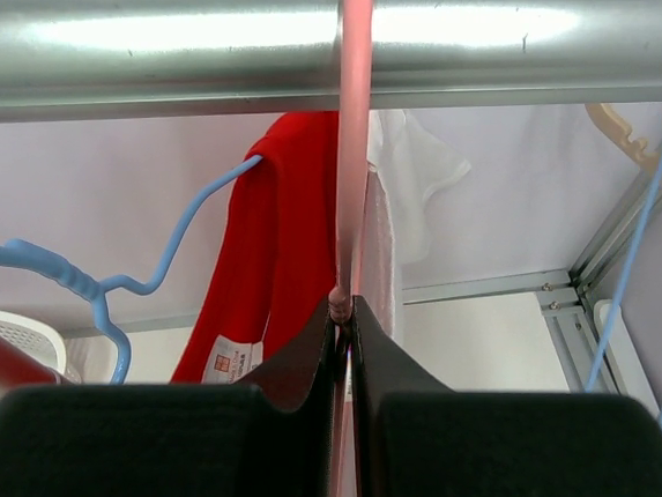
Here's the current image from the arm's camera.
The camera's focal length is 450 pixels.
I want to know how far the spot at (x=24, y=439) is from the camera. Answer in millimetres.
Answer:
About 33 mm.
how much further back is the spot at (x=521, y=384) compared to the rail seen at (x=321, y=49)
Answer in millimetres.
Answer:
About 462 mm.
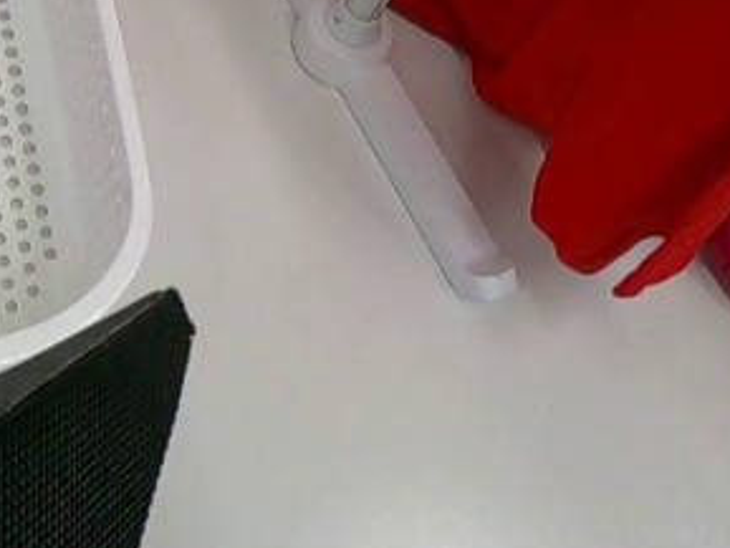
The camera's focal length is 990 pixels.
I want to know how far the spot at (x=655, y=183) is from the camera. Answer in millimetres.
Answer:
About 444 mm.
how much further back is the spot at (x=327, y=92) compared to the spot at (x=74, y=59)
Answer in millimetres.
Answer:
About 93 mm.
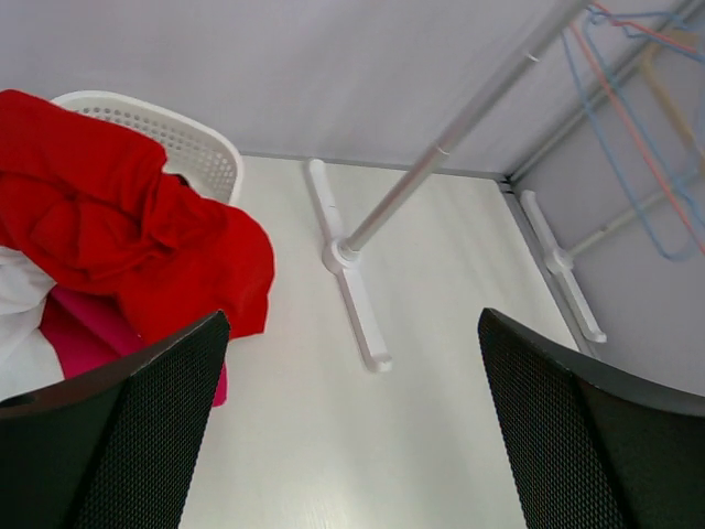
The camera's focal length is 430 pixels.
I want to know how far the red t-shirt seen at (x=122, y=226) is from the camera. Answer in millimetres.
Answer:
About 407 mm.
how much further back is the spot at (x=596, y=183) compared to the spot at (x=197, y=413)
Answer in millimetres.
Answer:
About 748 mm.
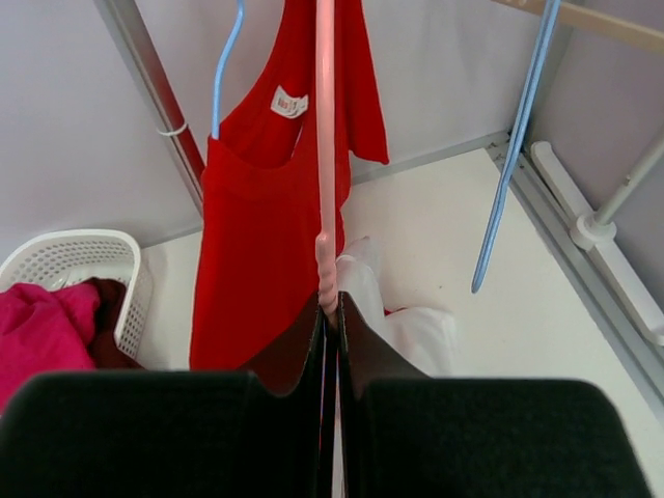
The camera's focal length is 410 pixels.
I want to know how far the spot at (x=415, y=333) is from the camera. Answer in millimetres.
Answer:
About 572 mm.
